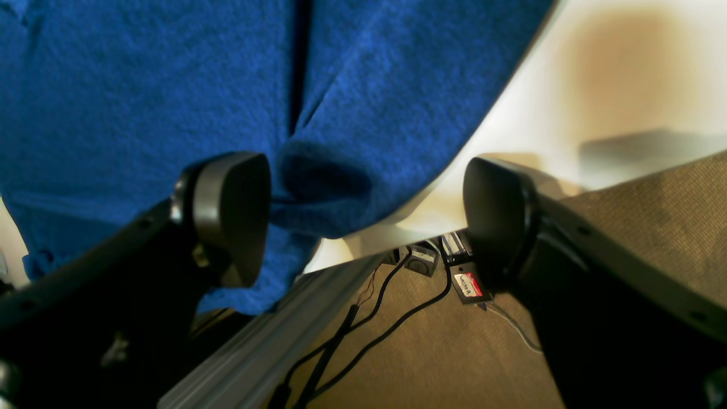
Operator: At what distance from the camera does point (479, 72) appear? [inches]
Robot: 3.8
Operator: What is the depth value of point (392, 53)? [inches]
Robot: 4.0
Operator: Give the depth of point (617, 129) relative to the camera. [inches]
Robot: 3.5
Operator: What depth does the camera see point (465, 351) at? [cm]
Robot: 105.4
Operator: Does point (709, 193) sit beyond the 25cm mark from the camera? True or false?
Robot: True
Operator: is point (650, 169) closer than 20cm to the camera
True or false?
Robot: True
